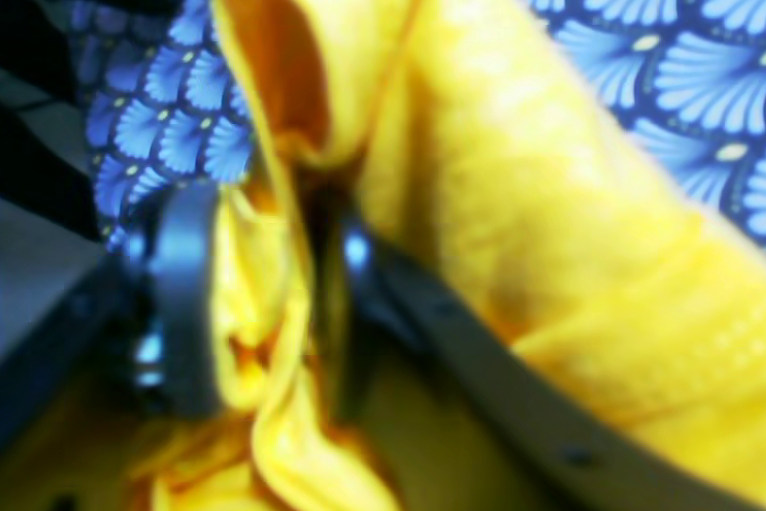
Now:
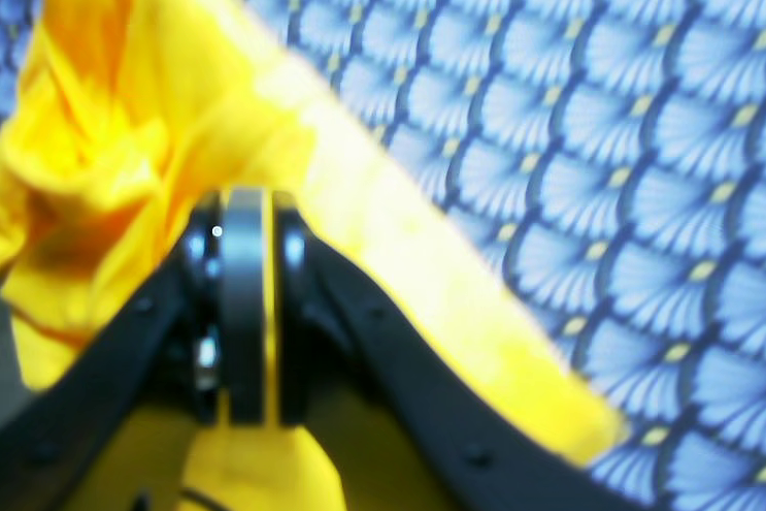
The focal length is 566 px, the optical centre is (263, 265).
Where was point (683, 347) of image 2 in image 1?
out of view
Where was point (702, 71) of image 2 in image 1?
out of view
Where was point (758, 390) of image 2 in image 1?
out of view
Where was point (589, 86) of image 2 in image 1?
out of view
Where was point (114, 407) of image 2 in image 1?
on the gripper
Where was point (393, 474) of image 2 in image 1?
on the gripper
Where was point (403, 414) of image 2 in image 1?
on the gripper
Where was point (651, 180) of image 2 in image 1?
out of view
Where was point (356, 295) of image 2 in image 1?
on the gripper
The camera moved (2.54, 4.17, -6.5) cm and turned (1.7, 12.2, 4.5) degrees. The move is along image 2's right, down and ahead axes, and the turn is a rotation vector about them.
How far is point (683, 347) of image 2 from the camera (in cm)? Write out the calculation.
Match in image 1: out of view, so can't triangulate
Depth ≈ 17.2 cm
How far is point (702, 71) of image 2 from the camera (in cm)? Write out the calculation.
Match in image 1: out of view, so can't triangulate
Depth ≈ 18.6 cm
